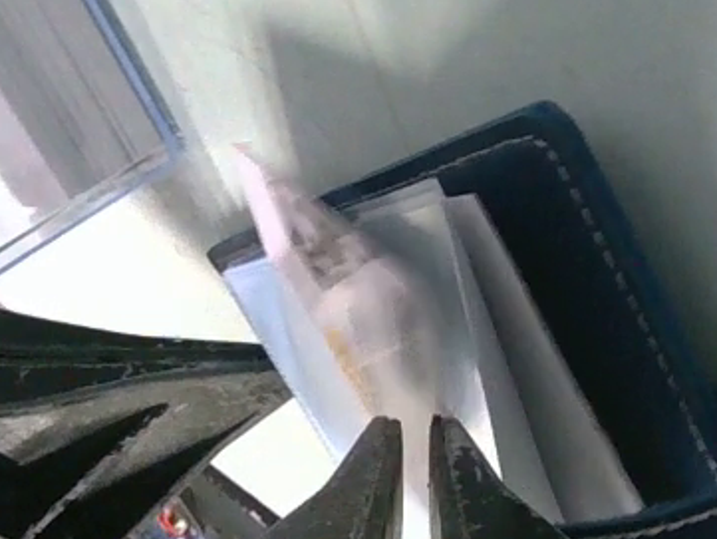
Query: is the camera less than 0.08 m away from pixel (431, 428)
Result: Nope.
Query: is the camera less than 0.39 m away from pixel (80, 213)
Result: Yep.
Query: is the camera less than 0.05 m away from pixel (624, 227)
Result: Nope.
Query: is the camera less than 0.07 m away from pixel (489, 418)
Result: Nope.
Query: is the camera less than 0.08 m away from pixel (199, 62)
Result: Nope.
